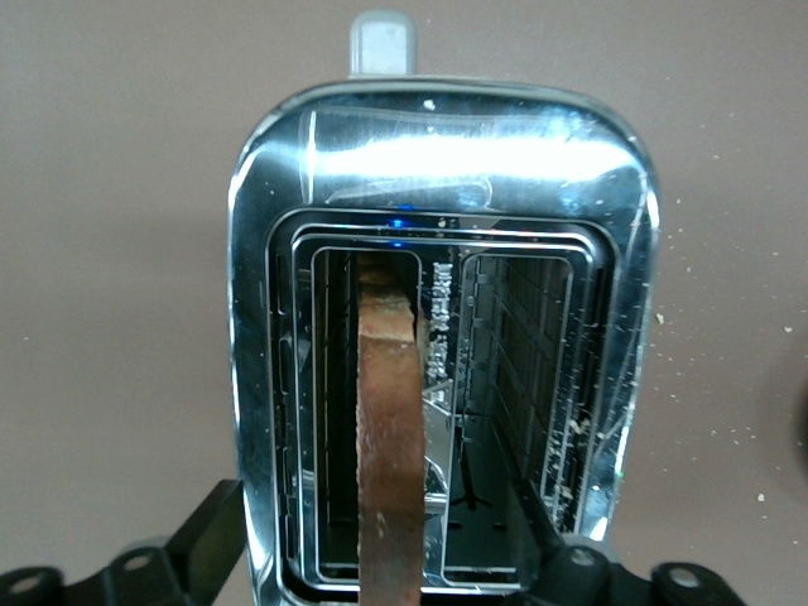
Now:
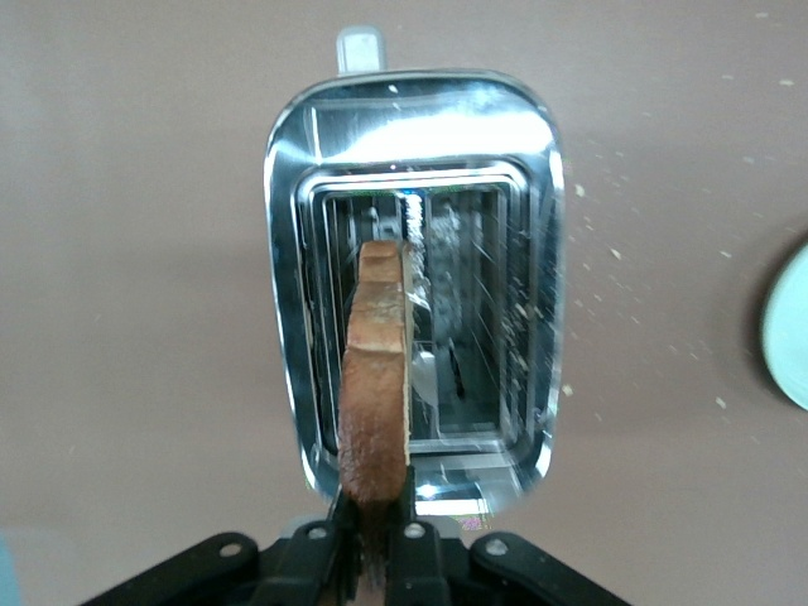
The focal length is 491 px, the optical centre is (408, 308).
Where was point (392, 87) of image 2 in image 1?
[428, 102]
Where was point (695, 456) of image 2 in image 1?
[723, 556]
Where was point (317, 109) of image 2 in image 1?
[313, 121]
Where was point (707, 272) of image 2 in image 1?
[764, 349]
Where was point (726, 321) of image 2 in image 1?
[778, 407]
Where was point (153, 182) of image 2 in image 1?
[107, 181]
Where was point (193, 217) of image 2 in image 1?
[154, 229]
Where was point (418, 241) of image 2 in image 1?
[442, 322]
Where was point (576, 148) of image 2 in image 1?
hidden
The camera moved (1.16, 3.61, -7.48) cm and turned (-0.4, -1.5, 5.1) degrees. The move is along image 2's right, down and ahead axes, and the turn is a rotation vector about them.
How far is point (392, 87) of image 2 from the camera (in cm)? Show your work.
Match in image 1: (428, 102)
Lens distortion: small
Corrected for the turn = (428, 102) rotated by (0.4, 1.5, -5.1) degrees = (422, 96)
Parallax in x = 422 − 392 = 30 px
Pixels from centre = 422 − 408 = 14 px
Depth = (focal length × move right − pixels from centre × move ahead) / parallax = (491 × 1.16 − 14 × (-7.48)) / 30 = (569.56 − (-104.72)) / 30 = 674.28 / 30 = 22.5 cm
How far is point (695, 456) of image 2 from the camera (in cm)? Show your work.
Match in image 1: (723, 556)
Lens distortion: small
Corrected for the turn = (723, 556) rotated by (0.4, 1.5, -5.1) degrees = (761, 526)
Parallax in y = 526 − 456 = 70 px
Pixels from centre = 526 − 308 = 218 px
Depth = (focal length × move down − pixels from centre × move ahead) / parallax = (491 × 3.61 − 218 × (-7.48)) / 70 = (1772.51 − (-1630.64)) / 70 = 3403.15 / 70 = 48.6 cm
